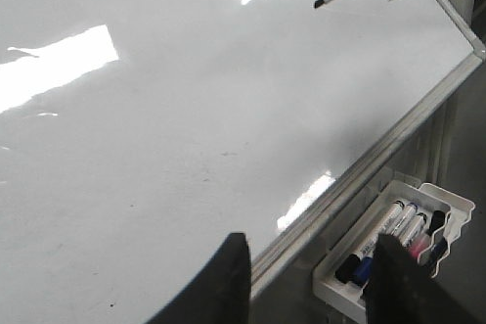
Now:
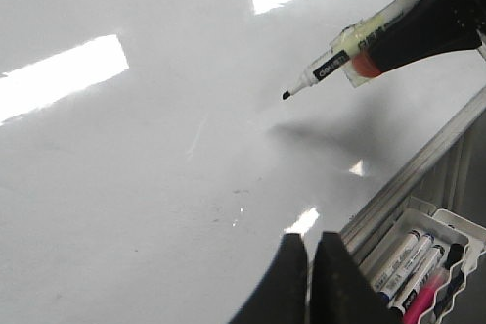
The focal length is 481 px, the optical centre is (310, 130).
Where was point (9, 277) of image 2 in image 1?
[14, 227]
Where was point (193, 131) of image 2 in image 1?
[182, 98]
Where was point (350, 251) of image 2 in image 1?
[334, 209]
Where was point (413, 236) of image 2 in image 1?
[397, 206]
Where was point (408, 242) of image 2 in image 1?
[393, 211]
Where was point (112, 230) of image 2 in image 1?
[109, 187]
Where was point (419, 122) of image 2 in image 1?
[400, 93]
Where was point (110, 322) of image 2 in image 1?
[110, 269]
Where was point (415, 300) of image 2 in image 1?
hidden
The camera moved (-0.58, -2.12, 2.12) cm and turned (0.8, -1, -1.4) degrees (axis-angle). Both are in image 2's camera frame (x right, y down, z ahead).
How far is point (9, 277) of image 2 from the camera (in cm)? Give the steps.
In image 1: (14, 227)
Lens distortion: small
Without the rotation = (14, 227) rotated by (-0.8, 1, 1.4) degrees = (22, 226)
Parallax in y = 226 − 277 = -51 px
Pixels from centre = 226 − 130 = 96 px
Depth = (focal length × move down − pixels from centre × move ahead) ÷ parallax = (481 × (-2.12) − 96 × 2.12) ÷ (-51) = (-1019.72 − 203.52) ÷ (-51) = -1223.24 ÷ (-51) = 24.0 cm
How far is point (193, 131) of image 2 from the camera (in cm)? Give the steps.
In image 1: (182, 98)
Lens distortion: small
Without the rotation = (182, 98) rotated by (-0.8, 1, 1.4) degrees = (192, 102)
Parallax in y = 102 − 131 = -29 px
Pixels from centre = 102 − 130 = -28 px
Depth = (focal length × move down − pixels from centre × move ahead) ÷ parallax = (481 × (-2.12) − (-28) × 2.12) ÷ (-29) = (-1019.72 − (-59.36)) ÷ (-29) = -960.36 ÷ (-29) = 33.1 cm
